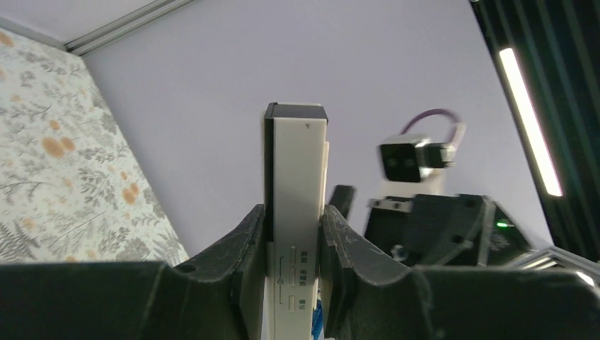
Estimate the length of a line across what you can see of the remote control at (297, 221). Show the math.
True size ~ 2.1 cm
Endpoints: (264, 221), (319, 221)
Size in the image = 319 - 264 = 55 px
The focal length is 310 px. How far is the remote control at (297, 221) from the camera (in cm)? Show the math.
Depth = focal length * true size / size in the image = 310 * 2.1 / 55 = 11.8 cm
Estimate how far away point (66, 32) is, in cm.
69.5
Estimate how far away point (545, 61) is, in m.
1.880
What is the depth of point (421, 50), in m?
0.777
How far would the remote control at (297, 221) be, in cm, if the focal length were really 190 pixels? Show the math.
Depth = focal length * true size / size in the image = 190 * 2.1 / 55 = 7.3 cm
